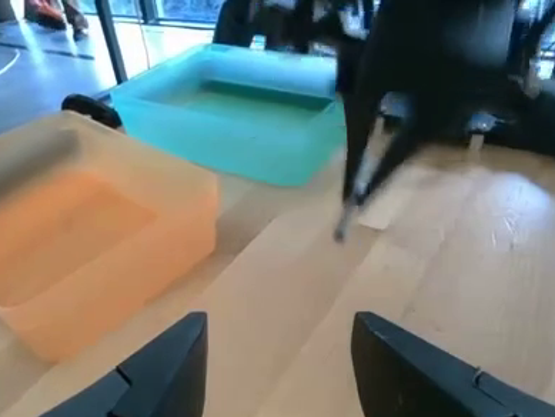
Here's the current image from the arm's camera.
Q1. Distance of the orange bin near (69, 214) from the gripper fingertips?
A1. 0.408 meters

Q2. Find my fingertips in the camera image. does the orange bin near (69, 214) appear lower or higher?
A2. higher

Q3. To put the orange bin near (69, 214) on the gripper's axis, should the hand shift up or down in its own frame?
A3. down

